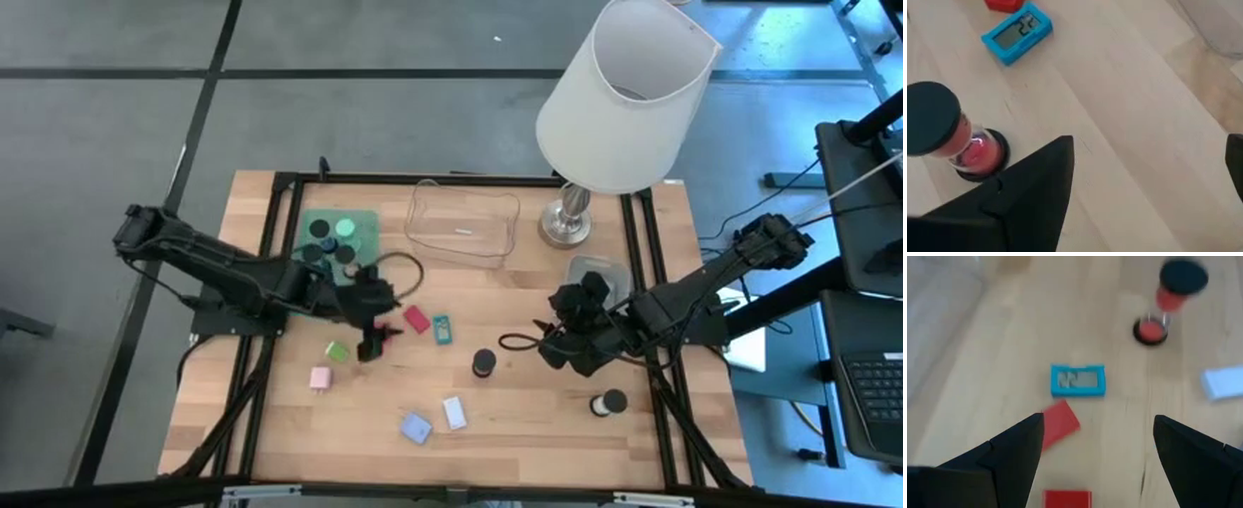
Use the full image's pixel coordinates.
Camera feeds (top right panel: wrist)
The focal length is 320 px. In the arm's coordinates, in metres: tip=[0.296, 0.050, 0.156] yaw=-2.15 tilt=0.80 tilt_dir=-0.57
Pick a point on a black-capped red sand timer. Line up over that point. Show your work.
Black-capped red sand timer: at (932, 127)
Where the gripper would land: (1138, 206)
Gap right in the picture ≈ -0.123 m
Gap up in the picture ≈ 0.032 m
Picture right, in the arm's axes = (cos(yaw), sin(yaw)) = (cos(-2.15), sin(-2.15)) = (-0.547, -0.837)
Picture up, in the arm's axes = (-sin(yaw), cos(yaw)) = (0.837, -0.547)
Move = gap right × picture right + gap up × picture up = -0.123 × (-0.547, -0.837) + 0.032 × (0.837, -0.547) = (0.094, 0.085) m
New position = tip + move = (0.296, 0.050) + (0.094, 0.085) = (0.390, 0.135) m
Distance to move = √(0.094² + 0.085²) = 0.127 m
Lined up before moving (within 0.02 m)? 0.127 ≥ 0.02, so no
